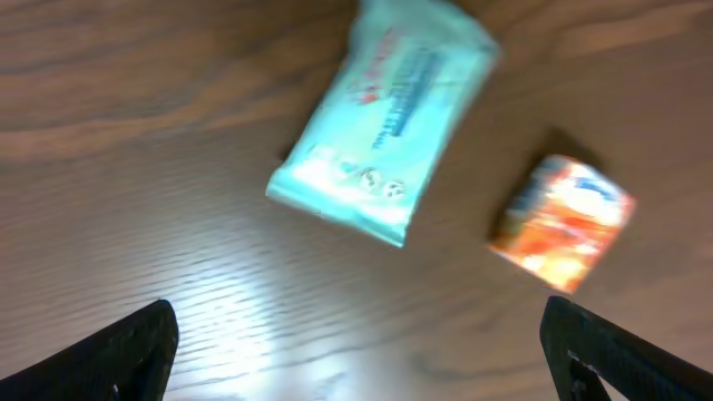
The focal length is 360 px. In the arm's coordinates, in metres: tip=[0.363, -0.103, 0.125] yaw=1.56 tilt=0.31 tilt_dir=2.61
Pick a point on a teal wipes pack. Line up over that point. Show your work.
Teal wipes pack: at (354, 173)
Spot straight below the gripper: (319, 220)
Gap right in the image ~ 0.018 m
Gap up in the image ~ 0.031 m
Image right, in the arm's axes = (cos(yaw), sin(yaw)) = (cos(1.56), sin(1.56)) = (0.011, 1.000)
Image up, in the arm's axes = (-sin(yaw), cos(yaw)) = (-1.000, 0.011)
Move = gap right * image right + gap up * image up = 0.018 * (0.011, 1.000) + 0.031 * (-1.000, 0.011) = (-0.031, 0.018) m
New position = tip + move = (0.363, -0.103) + (-0.031, 0.018) = (0.332, -0.085) m
Length of the move = sqrt((-0.031)**2 + 0.018**2) = 0.036 m
Lined up to begin with (within 0.02 m)? 0.036 >= 0.02, so no
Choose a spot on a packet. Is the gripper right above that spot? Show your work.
Packet: at (565, 217)
Spot straight below the gripper: (319, 220)
Gap right in the image ~ 0.149 m
Gap up in the image ~ 0.003 m
Image right, in the arm's axes = (cos(yaw), sin(yaw)) = (cos(1.56), sin(1.56)) = (0.011, 1.000)
Image up, in the arm's axes = (-sin(yaw), cos(yaw)) = (-1.000, 0.011)
Move = gap right * image right + gap up * image up = 0.149 * (0.011, 1.000) + 0.003 * (-1.000, 0.011) = (-0.001, 0.149) m
New position = tip + move = (0.363, -0.103) + (-0.001, 0.149) = (0.362, 0.046) m
Length of the move = sqrt((-0.001)**2 + 0.149**2) = 0.149 m
Lined up (within 0.02 m)? 0.149 >= 0.02, so no
